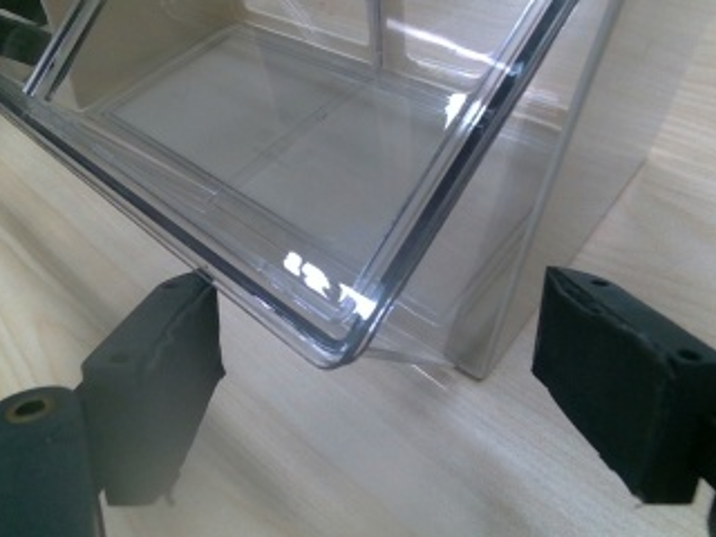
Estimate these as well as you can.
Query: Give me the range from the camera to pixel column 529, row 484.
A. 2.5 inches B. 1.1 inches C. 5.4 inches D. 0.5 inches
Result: C
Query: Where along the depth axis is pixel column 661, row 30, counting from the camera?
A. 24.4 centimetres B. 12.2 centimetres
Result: B
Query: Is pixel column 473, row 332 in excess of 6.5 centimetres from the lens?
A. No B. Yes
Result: B
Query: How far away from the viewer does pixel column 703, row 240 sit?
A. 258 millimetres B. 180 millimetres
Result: B
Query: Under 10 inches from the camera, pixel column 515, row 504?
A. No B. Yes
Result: B
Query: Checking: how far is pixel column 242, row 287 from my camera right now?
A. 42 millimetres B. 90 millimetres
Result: B
